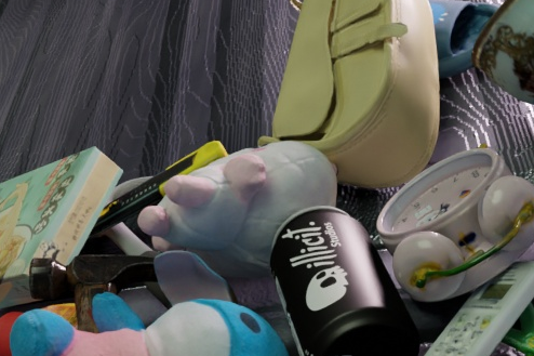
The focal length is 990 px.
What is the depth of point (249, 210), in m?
0.73
